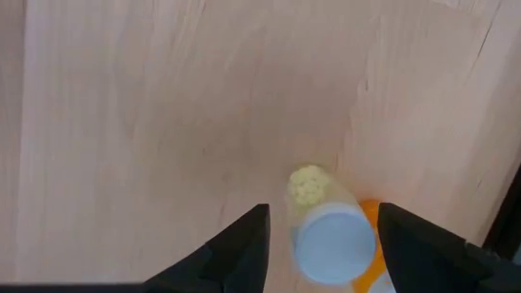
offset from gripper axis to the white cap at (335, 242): 0.3 cm to the right / 0.2 cm down.
